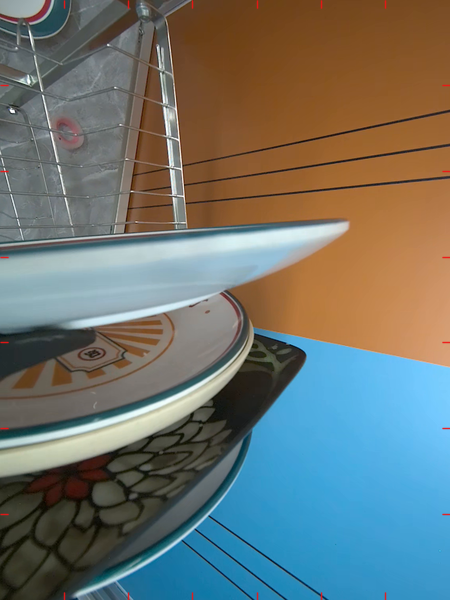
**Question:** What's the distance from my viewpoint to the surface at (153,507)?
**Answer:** 8.9 cm

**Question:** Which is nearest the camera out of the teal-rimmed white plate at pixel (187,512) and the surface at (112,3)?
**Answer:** The teal-rimmed white plate at pixel (187,512)

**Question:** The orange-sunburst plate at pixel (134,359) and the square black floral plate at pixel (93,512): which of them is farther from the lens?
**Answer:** The orange-sunburst plate

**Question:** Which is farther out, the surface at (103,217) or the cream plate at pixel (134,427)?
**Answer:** The surface at (103,217)

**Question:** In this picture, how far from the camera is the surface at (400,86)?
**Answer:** 32.7 cm

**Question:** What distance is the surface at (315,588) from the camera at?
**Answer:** 32.2 cm

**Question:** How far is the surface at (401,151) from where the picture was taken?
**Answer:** 32.0 cm

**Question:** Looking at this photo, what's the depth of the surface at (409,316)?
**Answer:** 29.7 cm

